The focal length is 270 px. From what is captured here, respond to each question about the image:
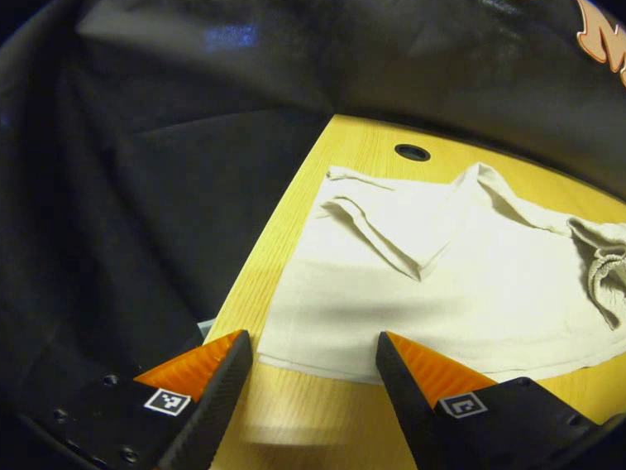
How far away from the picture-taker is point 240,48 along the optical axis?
29.4cm

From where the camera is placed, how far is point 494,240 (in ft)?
0.66

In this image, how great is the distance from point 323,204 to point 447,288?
4.98 inches

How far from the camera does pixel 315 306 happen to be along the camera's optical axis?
15.9 centimetres

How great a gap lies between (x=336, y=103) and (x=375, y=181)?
0.25 metres

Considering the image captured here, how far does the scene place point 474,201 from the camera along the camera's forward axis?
0.23 meters

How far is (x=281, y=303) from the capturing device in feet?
0.53

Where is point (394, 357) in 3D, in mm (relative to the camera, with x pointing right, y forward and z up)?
(39, 113, -68)

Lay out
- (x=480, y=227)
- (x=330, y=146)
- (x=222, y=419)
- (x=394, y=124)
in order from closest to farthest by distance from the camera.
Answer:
(x=222, y=419) < (x=480, y=227) < (x=330, y=146) < (x=394, y=124)

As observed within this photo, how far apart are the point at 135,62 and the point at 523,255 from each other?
55.7 centimetres

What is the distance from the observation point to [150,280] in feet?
1.40

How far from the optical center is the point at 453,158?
330 millimetres

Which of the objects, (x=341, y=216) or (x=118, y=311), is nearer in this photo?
(x=341, y=216)

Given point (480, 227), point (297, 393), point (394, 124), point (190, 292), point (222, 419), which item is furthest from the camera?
point (190, 292)

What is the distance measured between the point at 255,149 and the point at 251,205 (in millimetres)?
121

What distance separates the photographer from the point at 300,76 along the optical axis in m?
0.35

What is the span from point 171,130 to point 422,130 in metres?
0.42

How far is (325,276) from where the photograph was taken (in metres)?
0.17

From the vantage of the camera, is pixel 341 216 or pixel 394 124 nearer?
pixel 341 216

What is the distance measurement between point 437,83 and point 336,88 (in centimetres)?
16.5

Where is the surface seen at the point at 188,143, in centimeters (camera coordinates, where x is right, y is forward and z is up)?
(-19.8, 36.6, 16.4)

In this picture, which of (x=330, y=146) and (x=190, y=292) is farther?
(x=190, y=292)

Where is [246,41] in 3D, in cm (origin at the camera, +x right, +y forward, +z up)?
(-10.3, 28.7, 32.8)
